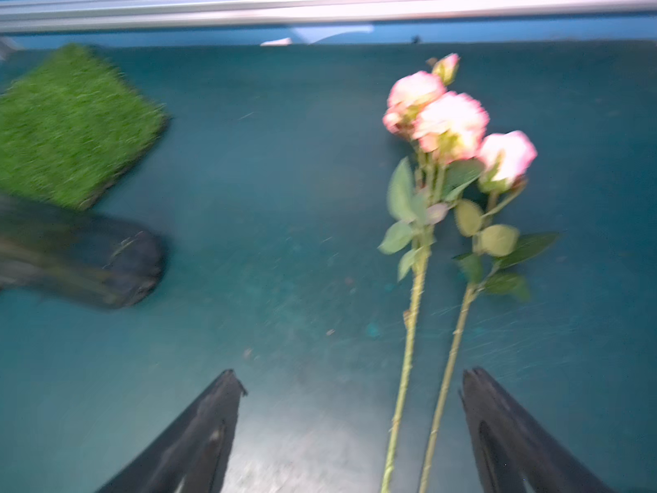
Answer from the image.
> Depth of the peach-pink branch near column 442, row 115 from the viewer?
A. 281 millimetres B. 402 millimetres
A.
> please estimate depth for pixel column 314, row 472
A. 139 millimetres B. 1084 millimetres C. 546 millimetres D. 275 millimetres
D.
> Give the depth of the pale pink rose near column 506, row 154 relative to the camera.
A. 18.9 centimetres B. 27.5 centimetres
B.
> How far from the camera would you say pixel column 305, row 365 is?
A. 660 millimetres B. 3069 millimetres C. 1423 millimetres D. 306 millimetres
D.
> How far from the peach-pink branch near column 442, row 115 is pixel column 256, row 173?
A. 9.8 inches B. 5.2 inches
A.
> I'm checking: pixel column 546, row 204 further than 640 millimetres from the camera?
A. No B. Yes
A.
